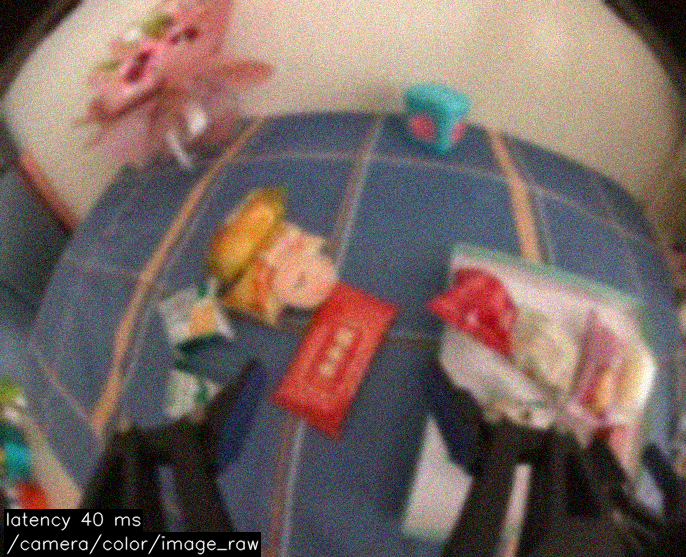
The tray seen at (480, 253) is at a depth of 8.1 inches.
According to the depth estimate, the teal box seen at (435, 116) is 10.5 inches from the camera.
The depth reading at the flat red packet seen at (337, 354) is 7.7 inches.
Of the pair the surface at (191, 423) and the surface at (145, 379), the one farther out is the surface at (145, 379).
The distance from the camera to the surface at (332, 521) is 5.6 inches.
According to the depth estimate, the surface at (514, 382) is 6.9 inches from the camera.
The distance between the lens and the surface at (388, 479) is 6.2 inches.
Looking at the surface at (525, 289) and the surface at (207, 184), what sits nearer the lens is the surface at (525, 289).
